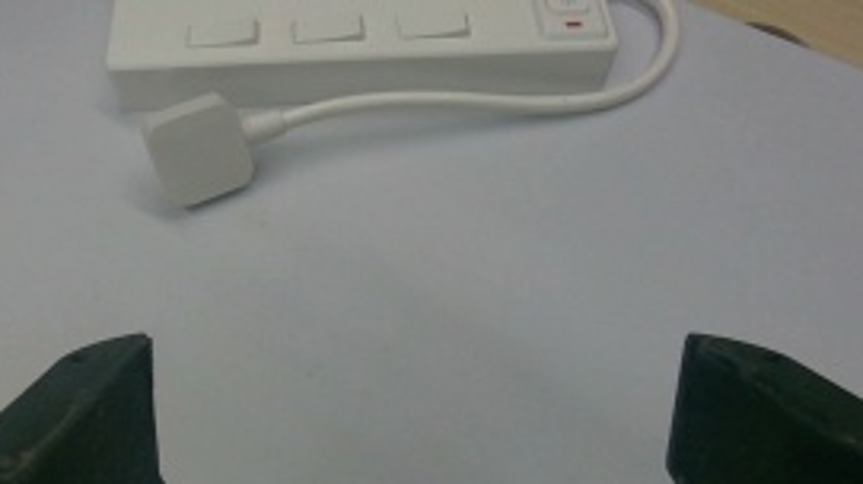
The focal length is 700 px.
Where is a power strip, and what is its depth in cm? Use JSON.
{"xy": [278, 27], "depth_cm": 29.1}
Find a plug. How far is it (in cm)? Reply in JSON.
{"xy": [199, 141], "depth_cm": 26.0}
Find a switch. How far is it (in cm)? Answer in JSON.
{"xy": [234, 33], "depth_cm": 28.6}
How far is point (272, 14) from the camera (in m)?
0.294
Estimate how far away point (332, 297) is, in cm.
26.0
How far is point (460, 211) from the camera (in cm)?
27.6
